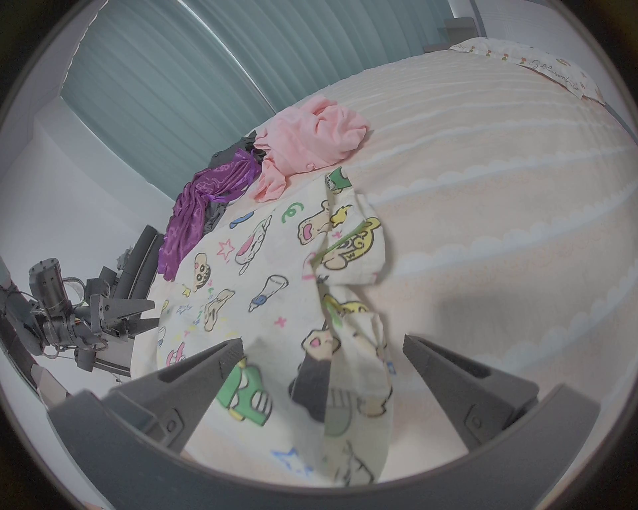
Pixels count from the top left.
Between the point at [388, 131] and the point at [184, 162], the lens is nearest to the point at [388, 131].
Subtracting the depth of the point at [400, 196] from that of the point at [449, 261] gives -48mm.
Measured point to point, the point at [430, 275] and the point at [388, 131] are 234mm apart.
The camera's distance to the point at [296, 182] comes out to 259mm.
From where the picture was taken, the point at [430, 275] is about 107mm away.
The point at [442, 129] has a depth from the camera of 165mm.
